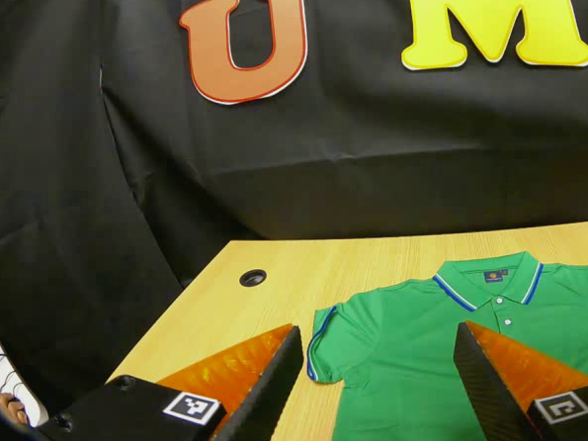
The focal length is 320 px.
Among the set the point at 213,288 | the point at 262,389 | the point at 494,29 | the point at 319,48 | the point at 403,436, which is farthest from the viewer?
the point at 213,288

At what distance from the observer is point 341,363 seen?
0.334m

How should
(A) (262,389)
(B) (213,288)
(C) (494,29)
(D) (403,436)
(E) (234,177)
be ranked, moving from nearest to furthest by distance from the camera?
(A) (262,389) < (D) (403,436) < (C) (494,29) < (B) (213,288) < (E) (234,177)

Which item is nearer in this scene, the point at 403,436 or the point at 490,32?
the point at 403,436

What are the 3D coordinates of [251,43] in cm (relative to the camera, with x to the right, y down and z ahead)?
(-10.5, -36.9, 51.0)

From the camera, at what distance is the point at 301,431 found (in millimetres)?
255

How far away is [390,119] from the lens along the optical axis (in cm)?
47.8

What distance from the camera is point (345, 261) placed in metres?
0.543

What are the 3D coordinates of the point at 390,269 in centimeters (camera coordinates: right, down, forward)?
(15.3, 9.2, 48.9)

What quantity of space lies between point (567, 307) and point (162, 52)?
2.877 feet

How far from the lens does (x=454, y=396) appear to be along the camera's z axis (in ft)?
0.782

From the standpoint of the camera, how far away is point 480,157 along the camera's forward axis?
44.7 centimetres

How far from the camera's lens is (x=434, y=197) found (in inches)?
20.39

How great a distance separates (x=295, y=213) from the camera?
0.635m

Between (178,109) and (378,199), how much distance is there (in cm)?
46.2

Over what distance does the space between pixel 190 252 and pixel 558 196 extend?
32.78 inches

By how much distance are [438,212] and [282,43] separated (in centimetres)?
45.7

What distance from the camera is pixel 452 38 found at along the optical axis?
14.66 inches

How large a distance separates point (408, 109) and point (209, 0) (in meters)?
0.498

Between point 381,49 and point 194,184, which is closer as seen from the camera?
point 381,49

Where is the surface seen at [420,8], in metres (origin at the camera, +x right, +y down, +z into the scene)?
(0.171, -0.385, 0.366)

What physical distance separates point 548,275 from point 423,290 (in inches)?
7.58
